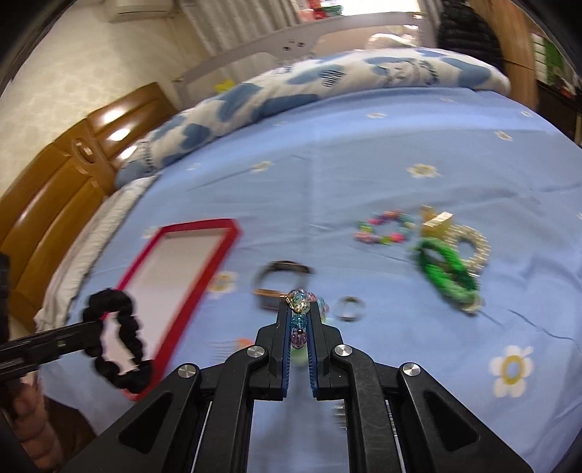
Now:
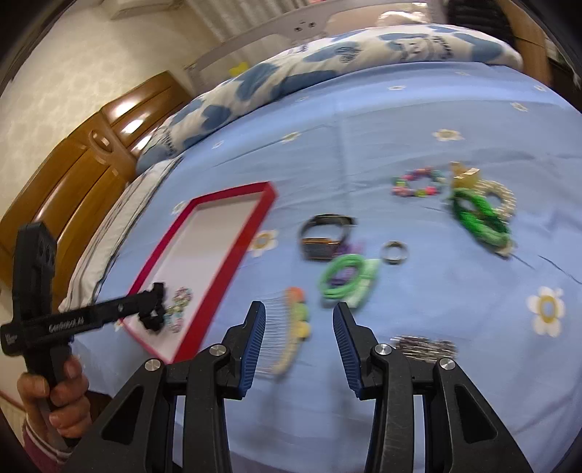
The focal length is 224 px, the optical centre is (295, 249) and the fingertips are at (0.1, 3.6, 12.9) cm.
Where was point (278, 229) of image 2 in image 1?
[237, 271]
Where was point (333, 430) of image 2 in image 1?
out of view
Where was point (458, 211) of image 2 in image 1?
[423, 264]
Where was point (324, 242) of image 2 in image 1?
[275, 295]
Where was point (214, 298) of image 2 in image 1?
[173, 337]
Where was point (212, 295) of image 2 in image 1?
[171, 333]
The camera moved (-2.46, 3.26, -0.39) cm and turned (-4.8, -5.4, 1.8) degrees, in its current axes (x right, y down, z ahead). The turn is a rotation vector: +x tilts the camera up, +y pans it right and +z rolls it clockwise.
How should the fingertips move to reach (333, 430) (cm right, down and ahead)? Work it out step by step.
Match in image 1: out of view, so can't triangulate
Estimated depth ~ 12.1 cm
Right of the camera ~ 2.7 cm
Down from the camera ~ 13.2 cm
From the fingertips = (right, down, depth) - fingertips = (2.7, 13.2, 12.1) - (0.1, 3.6, 12.9) = (2.6, 9.6, -0.8) cm
If I closed now, would that point be between the fingertips? no
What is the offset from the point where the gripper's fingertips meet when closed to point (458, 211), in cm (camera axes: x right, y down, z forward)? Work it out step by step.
Match in image 1: (423, 264)
Lens distortion: too large to triangulate
Estimated depth ~ 18.3 cm
Right of the camera ~ 16.6 cm
Down from the camera ~ -3.8 cm
From the fingertips = (right, down, depth) - fingertips = (16.6, -3.8, 18.3) - (0.1, 3.6, 12.9) = (16.5, -7.4, 5.4) cm
If I closed now, would that point be between the fingertips? no
